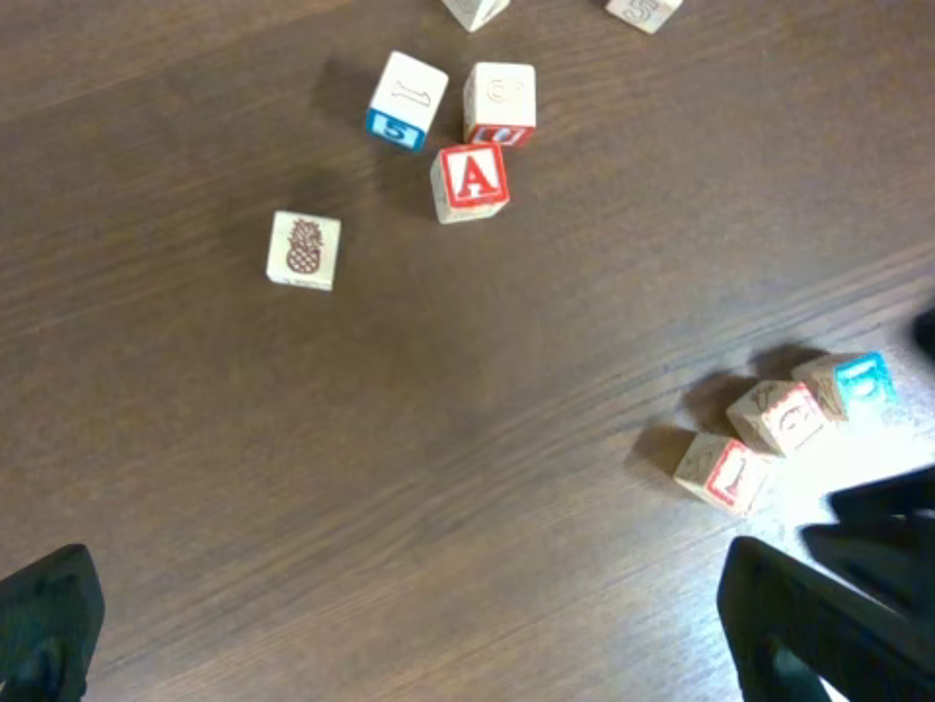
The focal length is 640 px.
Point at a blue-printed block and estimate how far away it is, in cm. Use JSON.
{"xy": [384, 125], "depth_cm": 31.2}
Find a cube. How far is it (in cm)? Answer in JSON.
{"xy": [410, 88], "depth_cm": 30.0}
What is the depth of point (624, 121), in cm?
34.8
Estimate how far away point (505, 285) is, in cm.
33.5
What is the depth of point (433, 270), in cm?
33.0
